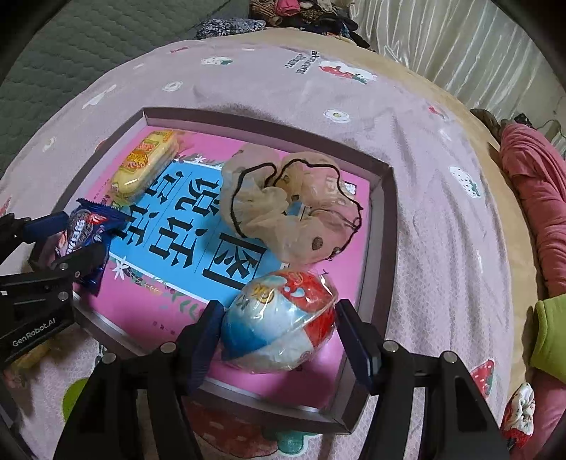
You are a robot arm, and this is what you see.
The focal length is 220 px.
Seen from the camera, of point 154,225 and the beige scrunchie at 290,209 the further one is point 154,225.
Seen from the camera, of point 96,228 and the foil-wrapped toy egg at 283,318 the further one is point 96,228.
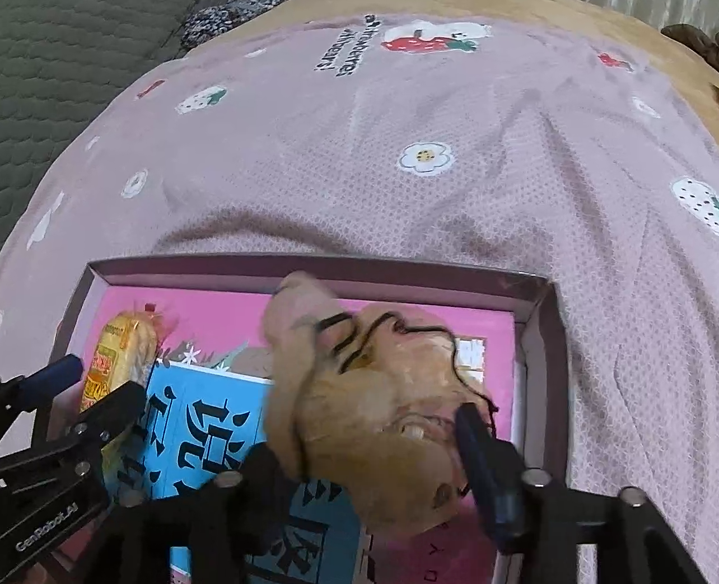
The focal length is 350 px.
Seen from the camera, of point 151,176 and point 485,543 the further one is point 151,176.
Seen from the camera, of point 412,136 and point 439,482 the further one is point 412,136.
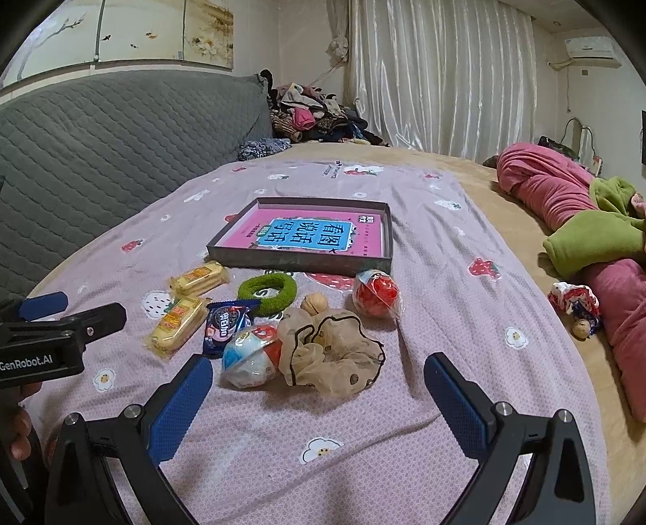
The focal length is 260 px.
Seen from the camera, of the beige scrunchie at 334,352 and the red wrapped ball at 375,296 the further one is the red wrapped ball.
Seen from the camera, of point 380,266 and point 131,137 the further one is point 131,137.
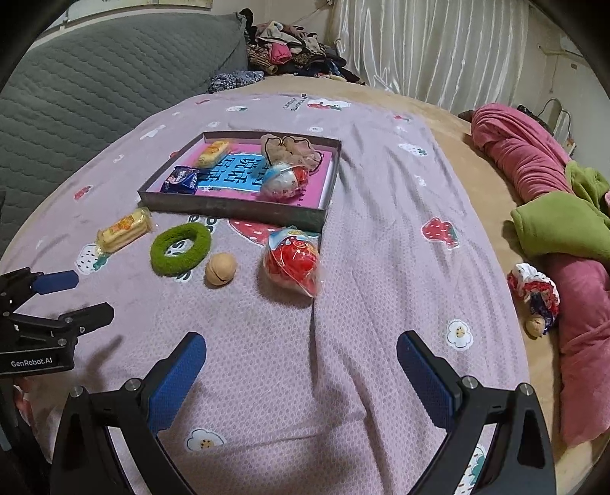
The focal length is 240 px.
Seen from the camera, of point 297,78 and the walnut at 220,268 the further one is point 297,78.
